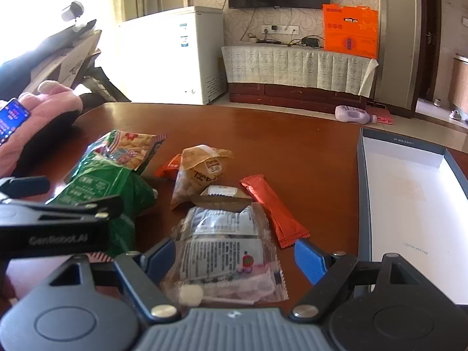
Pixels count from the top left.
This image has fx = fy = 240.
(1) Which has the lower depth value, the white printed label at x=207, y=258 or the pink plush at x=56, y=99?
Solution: the white printed label
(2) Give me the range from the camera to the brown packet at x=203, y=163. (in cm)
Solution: 25.0cm
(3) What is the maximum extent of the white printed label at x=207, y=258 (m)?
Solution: 0.071m
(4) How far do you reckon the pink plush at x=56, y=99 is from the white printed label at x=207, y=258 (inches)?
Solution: 22.5in
